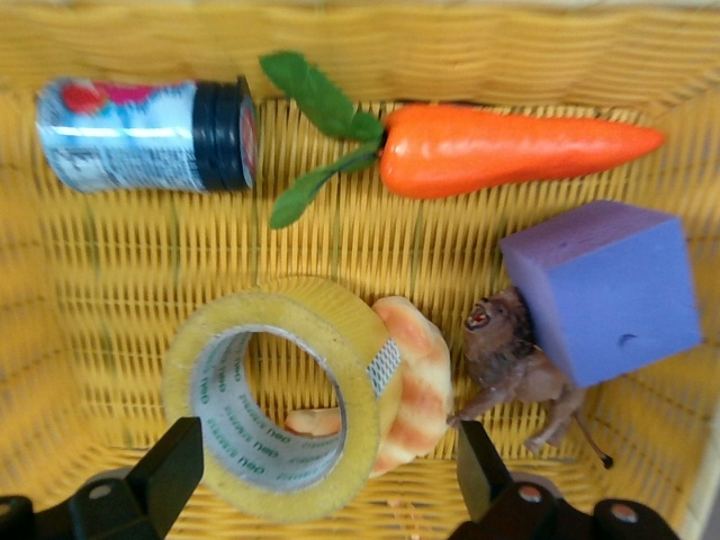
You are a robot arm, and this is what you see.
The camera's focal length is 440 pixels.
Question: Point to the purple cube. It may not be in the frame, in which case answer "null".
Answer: (x=602, y=287)

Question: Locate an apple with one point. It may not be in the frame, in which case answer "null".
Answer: null

